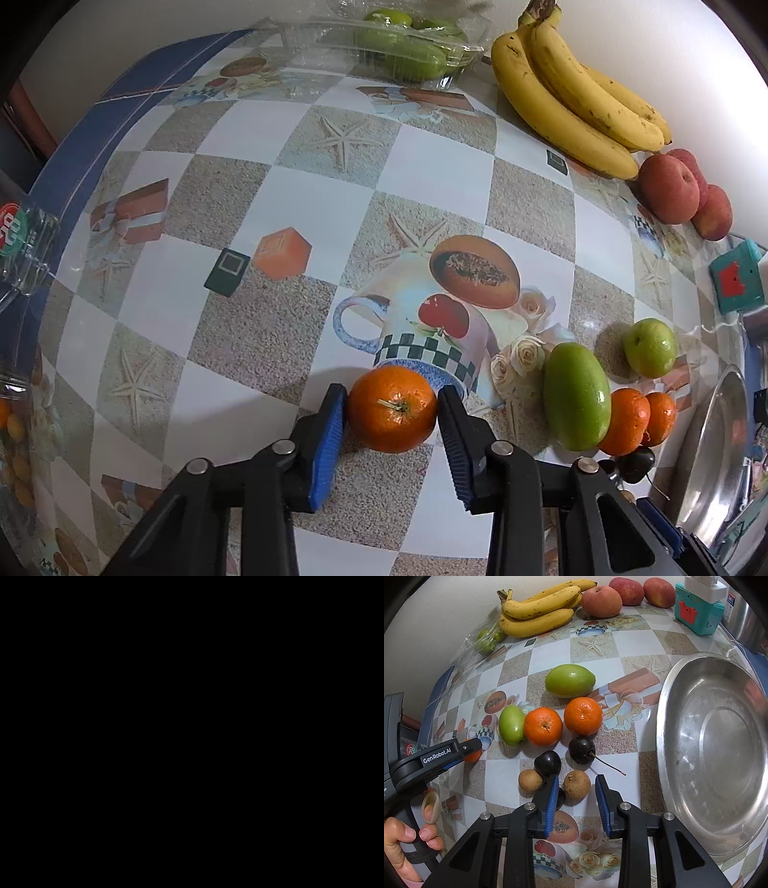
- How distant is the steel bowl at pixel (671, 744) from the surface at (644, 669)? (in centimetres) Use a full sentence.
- The steel bowl at pixel (671, 744) lies at a distance from the surface at (644, 669) of about 9.6 centimetres.
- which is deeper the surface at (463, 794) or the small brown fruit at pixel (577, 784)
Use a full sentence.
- Out of the surface at (463, 794) and the small brown fruit at pixel (577, 784), the one further from the camera is the surface at (463, 794).
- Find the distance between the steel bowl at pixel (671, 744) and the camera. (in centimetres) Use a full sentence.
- Along the camera's viewing axis, the steel bowl at pixel (671, 744) is 11.5 centimetres out.
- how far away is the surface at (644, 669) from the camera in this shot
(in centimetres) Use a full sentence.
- From the viewpoint of this photo, the surface at (644, 669) is 14.9 centimetres away.
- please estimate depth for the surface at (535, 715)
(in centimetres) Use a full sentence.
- The image puts the surface at (535, 715) at a depth of 13.4 centimetres.
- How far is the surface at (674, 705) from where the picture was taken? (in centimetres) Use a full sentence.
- Judging by eye, the surface at (674, 705) is 11.5 centimetres from the camera.
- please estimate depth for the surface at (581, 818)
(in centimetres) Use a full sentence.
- The scene depth at the surface at (581, 818) is 13.3 centimetres.
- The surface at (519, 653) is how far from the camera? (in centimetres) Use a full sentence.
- Judging by eye, the surface at (519, 653) is 22.1 centimetres from the camera.
